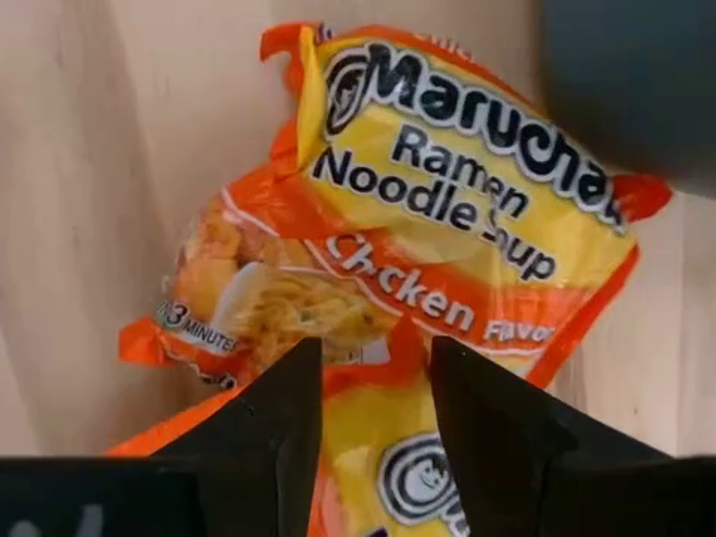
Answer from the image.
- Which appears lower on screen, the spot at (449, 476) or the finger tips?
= the spot at (449, 476)
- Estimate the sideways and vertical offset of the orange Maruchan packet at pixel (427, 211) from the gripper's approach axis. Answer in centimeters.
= 1.2 to the right / 2.7 up
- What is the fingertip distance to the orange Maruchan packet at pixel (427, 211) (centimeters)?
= 3.8
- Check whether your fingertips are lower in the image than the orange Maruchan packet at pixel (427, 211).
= yes
